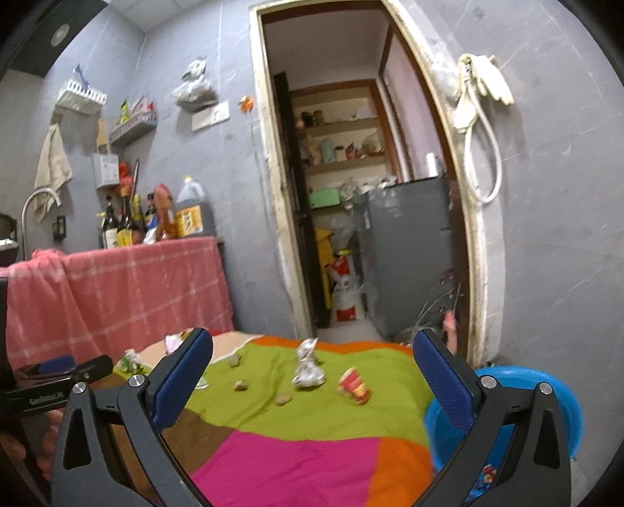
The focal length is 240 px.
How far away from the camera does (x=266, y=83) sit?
0.750 meters

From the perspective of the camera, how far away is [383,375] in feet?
1.024

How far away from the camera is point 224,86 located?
74.8cm

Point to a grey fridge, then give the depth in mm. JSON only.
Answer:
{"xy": [405, 249], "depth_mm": 1114}

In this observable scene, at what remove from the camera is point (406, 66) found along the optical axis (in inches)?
43.96

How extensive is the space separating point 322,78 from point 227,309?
2169mm

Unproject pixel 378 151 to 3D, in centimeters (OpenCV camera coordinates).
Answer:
(61.7, -96.8, 191.9)

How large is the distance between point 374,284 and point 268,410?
110.3 centimetres

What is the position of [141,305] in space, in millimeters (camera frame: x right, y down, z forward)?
(-342, 92, 394)

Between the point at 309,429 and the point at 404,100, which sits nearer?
the point at 309,429

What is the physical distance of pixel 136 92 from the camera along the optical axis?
2.585 feet

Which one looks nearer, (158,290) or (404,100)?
(158,290)

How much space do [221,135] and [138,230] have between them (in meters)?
0.478

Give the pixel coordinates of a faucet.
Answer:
(25,213)

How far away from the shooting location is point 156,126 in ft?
2.634

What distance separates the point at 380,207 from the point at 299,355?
3.007 feet

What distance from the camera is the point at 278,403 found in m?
0.281

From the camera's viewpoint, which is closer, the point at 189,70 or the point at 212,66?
the point at 189,70

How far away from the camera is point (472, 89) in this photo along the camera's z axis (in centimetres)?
49.7
